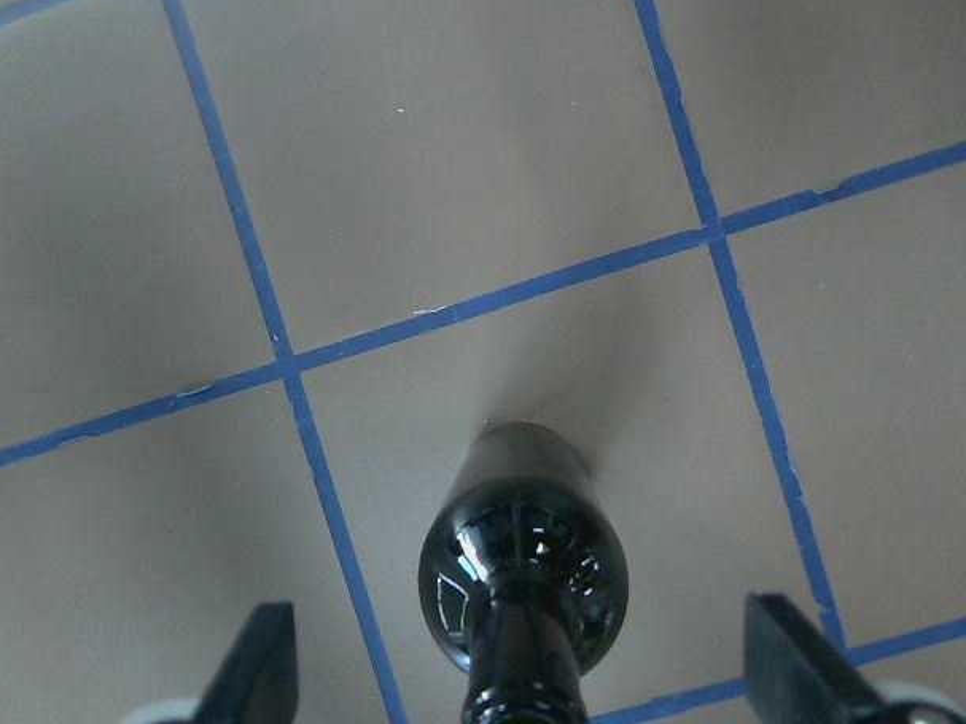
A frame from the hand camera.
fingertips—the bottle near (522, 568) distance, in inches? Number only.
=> 2.9
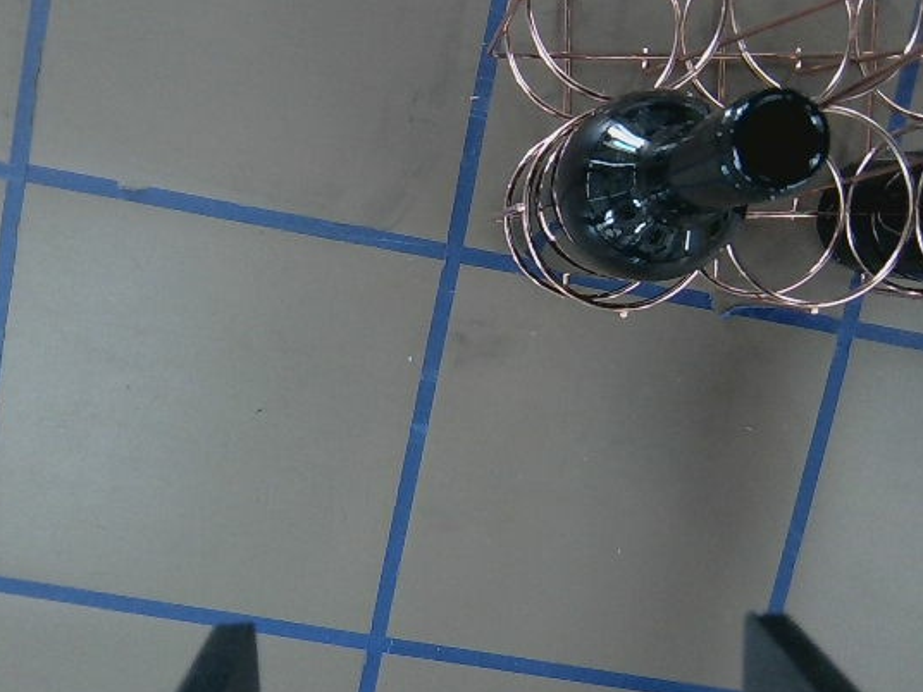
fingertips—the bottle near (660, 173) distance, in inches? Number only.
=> 6.4
